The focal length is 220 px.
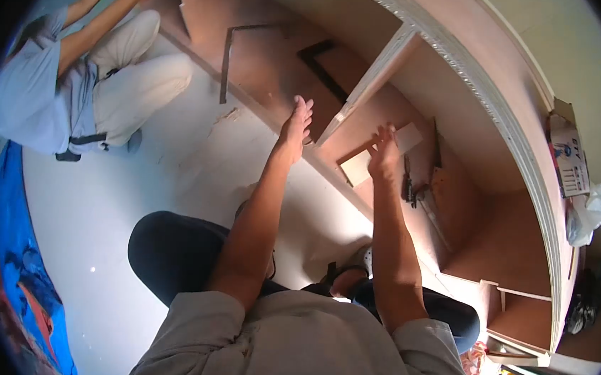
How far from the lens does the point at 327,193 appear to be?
0.786m

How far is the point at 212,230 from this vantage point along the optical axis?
15.18 inches

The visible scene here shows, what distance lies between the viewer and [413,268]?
34.8 centimetres

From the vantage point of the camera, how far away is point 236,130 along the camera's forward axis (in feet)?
2.571

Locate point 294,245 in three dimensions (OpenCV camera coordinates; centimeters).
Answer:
(-2.0, 19.5, 72.6)

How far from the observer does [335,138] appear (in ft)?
2.225

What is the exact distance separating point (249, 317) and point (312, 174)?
0.577 m

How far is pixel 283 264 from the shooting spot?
71.4 cm

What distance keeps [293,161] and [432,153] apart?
1.877 feet

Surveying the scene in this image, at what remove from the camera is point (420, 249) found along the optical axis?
0.699m

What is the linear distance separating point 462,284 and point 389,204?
0.713 m

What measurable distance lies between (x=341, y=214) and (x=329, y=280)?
340 mm

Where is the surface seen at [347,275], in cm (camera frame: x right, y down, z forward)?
(14.6, 27.4, 63.4)

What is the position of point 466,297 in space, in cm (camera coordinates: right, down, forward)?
(75.6, 50.4, 69.6)

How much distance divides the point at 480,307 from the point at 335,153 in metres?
1.062

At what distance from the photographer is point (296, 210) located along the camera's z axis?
753 millimetres

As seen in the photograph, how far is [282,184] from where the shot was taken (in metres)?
0.433

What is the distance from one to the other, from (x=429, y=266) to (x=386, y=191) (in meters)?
0.493
